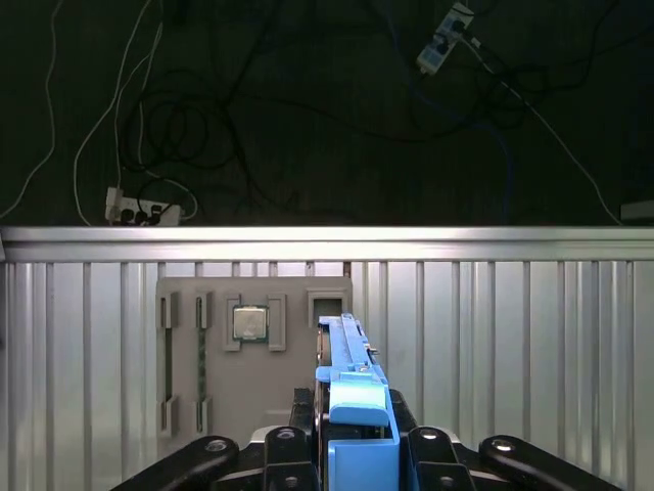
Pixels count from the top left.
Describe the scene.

A blue and black gripper reaches over a ridged, silvery metal surface, where a grey tray holds a small square chip and a narrow green part. Beyond the metal edge is a dark area with loose cables and two white power strips.

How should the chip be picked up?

Gently, by its edges.

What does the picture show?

A robot gripper over a ridged metal surface with a grey tray of electronic parts, and cables lying in the dark area beyond.

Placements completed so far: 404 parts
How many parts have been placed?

So far, 404 parts have been placed.

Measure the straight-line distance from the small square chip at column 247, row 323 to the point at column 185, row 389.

Approximately 98 millimeters

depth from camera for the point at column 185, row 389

Approximately 423 millimeters

